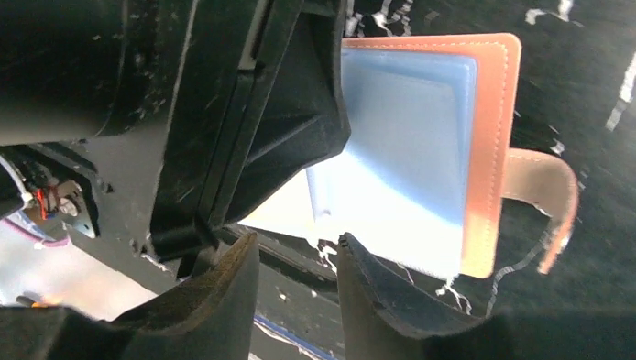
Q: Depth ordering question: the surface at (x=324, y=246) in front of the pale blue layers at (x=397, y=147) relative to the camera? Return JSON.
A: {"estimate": false}
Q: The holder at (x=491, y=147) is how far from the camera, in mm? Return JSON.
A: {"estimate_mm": 149}
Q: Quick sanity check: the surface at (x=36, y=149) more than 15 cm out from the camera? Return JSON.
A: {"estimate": true}
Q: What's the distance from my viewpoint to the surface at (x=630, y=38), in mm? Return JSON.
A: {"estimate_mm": 118}
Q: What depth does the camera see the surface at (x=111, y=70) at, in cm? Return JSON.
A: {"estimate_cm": 6.3}
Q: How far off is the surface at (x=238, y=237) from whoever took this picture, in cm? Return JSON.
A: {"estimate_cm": 25.1}
